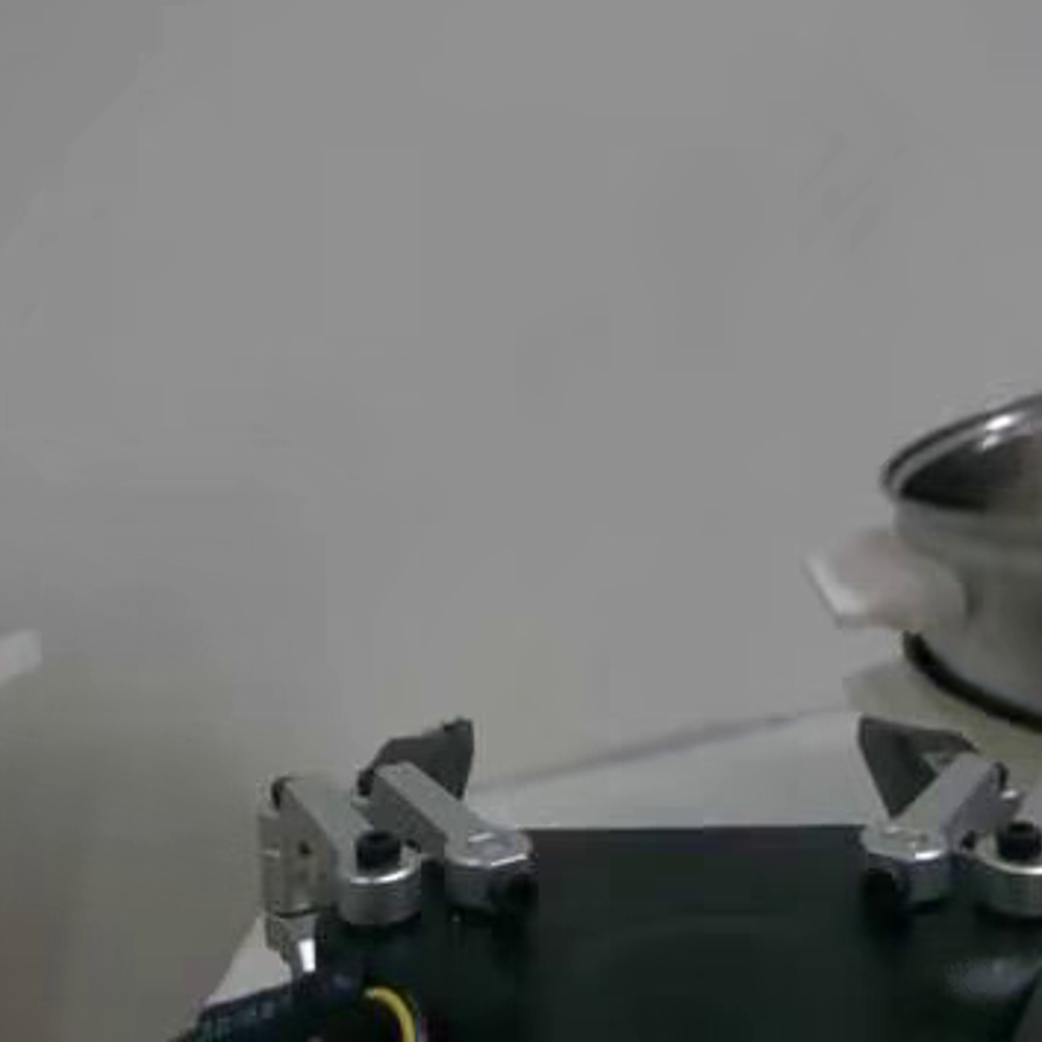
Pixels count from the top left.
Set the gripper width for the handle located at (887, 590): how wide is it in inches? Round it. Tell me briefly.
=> Around 2in, I'd say.
